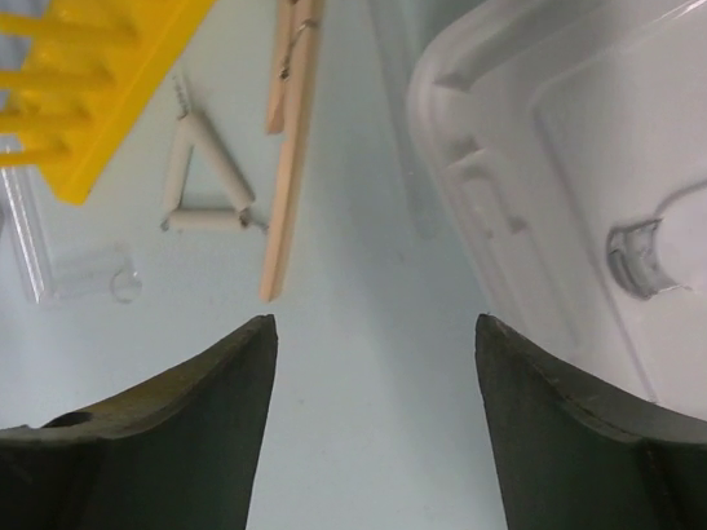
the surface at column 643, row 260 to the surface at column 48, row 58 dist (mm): 333
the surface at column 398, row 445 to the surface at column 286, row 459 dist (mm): 86
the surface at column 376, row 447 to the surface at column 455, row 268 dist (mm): 118
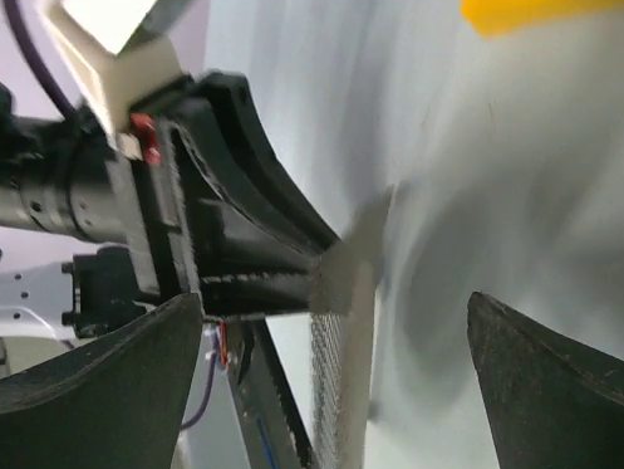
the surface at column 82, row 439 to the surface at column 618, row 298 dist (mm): 129
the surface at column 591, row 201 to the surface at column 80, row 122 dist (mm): 208
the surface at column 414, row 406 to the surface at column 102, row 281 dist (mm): 336
